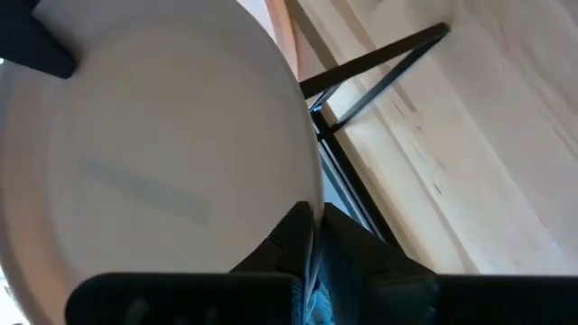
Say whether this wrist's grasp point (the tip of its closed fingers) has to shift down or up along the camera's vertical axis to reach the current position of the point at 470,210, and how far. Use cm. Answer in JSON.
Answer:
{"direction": "down", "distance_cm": 2.9}

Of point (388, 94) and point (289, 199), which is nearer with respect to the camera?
point (289, 199)

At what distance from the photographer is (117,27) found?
0.12 meters

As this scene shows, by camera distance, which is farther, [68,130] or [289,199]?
[68,130]

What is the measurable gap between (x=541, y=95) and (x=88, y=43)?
0.963ft

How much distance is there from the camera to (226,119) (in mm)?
119

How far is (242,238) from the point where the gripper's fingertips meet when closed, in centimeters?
3.7

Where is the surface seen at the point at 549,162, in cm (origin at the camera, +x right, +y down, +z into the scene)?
(20.6, -0.2, 23.0)

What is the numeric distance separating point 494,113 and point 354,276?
25.5 cm

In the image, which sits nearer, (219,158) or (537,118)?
(219,158)

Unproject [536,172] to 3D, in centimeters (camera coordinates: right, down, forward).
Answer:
(20.4, 0.7, 24.0)

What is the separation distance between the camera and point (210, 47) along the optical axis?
11.2 centimetres

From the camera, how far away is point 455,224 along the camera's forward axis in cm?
32.5

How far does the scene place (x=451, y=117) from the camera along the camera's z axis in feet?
0.92

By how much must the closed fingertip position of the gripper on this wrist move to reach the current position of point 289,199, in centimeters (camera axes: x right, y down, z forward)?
(-1.1, -0.6, 0.2)

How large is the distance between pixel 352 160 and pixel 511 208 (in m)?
0.20

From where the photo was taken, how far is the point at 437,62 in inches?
10.69

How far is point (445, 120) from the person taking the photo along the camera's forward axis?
0.942 feet

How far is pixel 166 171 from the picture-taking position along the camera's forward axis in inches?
5.39

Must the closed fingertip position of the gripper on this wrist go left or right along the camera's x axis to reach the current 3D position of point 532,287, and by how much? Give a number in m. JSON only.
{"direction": "right", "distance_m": 0.020}

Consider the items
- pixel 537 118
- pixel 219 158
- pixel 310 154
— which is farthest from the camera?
pixel 537 118

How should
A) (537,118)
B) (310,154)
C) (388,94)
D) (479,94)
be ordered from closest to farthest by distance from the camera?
(310,154) < (537,118) < (479,94) < (388,94)

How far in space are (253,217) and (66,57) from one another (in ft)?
0.38

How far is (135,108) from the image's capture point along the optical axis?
137 millimetres

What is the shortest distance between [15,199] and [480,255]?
0.40 metres

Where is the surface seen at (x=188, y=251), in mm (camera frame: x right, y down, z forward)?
(-49, 41, 140)

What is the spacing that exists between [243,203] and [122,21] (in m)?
0.09
